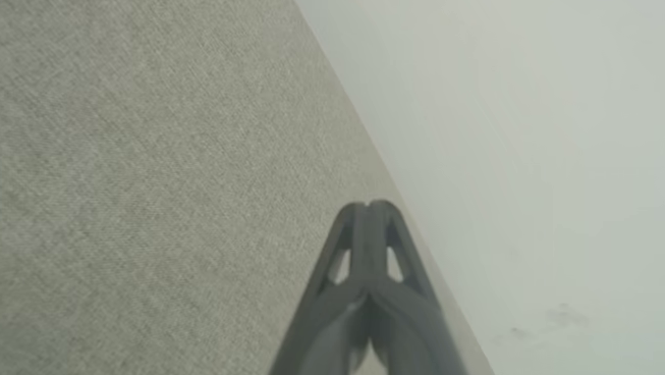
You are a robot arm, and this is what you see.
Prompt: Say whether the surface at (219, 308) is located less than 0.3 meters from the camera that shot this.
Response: Yep

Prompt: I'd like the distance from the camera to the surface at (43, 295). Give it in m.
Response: 0.163

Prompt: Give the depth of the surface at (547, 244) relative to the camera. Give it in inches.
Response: 30.1

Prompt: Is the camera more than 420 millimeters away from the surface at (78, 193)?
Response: Nope

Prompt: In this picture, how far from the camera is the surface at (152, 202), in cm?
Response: 20.5

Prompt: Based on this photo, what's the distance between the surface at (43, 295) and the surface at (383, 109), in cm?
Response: 56.1

